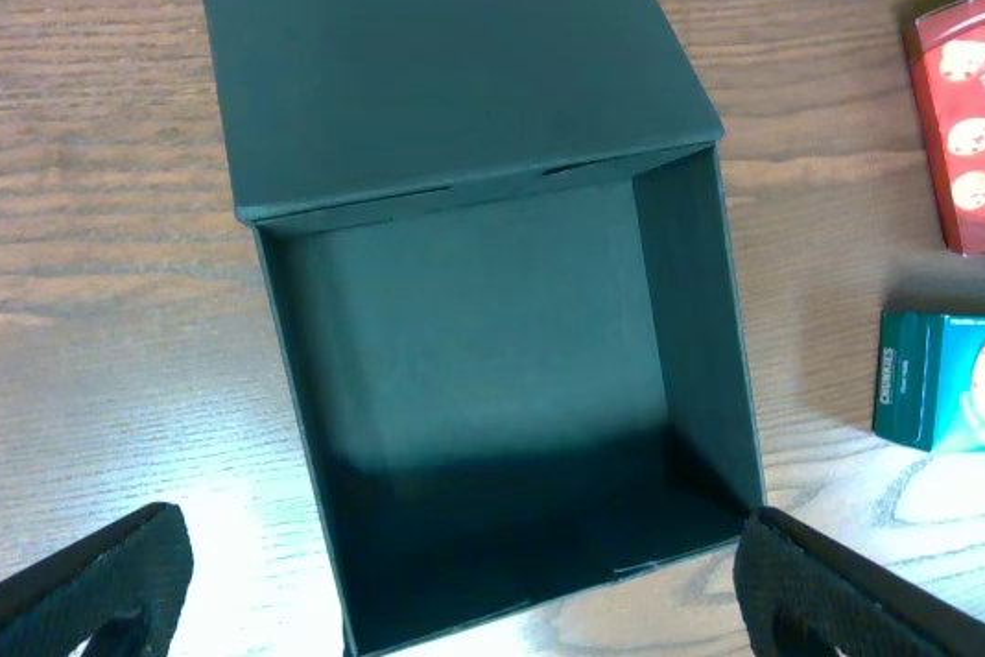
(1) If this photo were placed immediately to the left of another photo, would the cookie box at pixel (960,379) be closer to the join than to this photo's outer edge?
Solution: Yes
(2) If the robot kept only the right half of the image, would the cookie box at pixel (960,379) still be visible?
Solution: Yes
